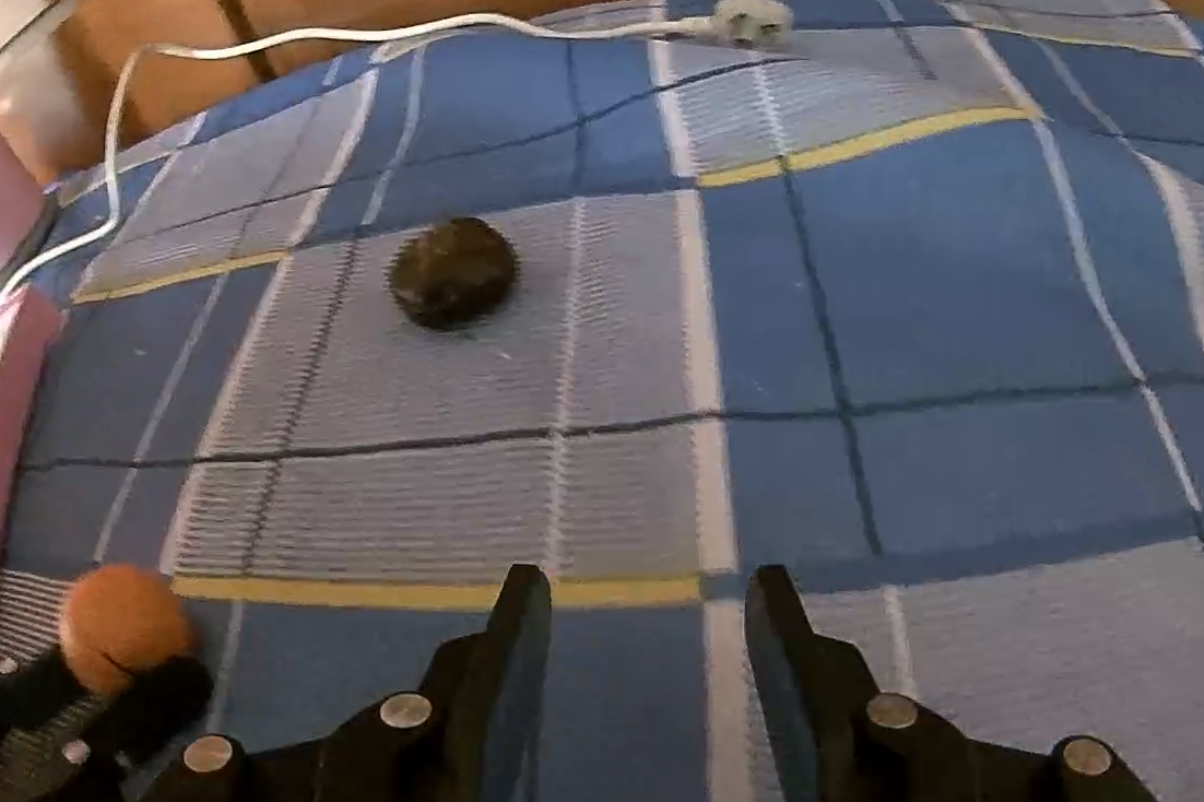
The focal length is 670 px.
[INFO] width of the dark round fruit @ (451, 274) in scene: 0.041 m
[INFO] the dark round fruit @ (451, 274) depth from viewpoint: 0.200 m
